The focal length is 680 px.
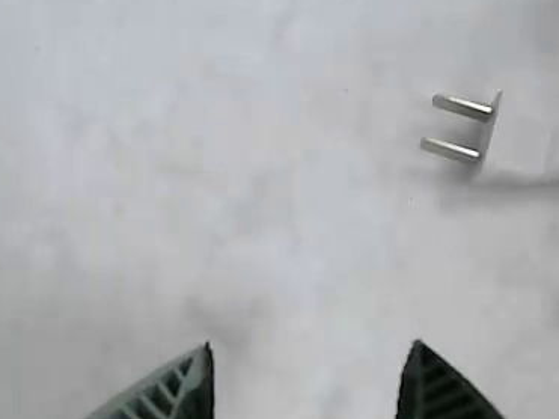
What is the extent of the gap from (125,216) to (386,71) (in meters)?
0.084

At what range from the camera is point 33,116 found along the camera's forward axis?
0.665 feet

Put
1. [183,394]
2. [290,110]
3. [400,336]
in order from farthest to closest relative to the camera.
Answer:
[290,110] → [400,336] → [183,394]

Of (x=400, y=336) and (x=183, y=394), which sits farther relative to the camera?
(x=400, y=336)

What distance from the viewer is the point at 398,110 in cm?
19.2

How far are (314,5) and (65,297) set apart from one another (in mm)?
110

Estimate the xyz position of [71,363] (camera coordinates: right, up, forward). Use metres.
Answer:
(-0.056, -0.042, 0.181)

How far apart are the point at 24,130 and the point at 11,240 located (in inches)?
1.32

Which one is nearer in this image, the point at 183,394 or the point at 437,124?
the point at 183,394

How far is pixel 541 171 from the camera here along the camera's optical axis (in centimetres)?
17.9

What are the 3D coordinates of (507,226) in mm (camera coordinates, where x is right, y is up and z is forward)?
(59, -5, 180)

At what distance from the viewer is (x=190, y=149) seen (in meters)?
0.195

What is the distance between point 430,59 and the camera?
0.195 m

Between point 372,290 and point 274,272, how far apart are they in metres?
0.026

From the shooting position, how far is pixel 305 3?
20.4 centimetres

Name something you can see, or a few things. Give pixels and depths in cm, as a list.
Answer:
- loose plug (491, 140): 17.9 cm

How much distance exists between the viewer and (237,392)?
17.5 cm

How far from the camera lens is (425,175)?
186 mm
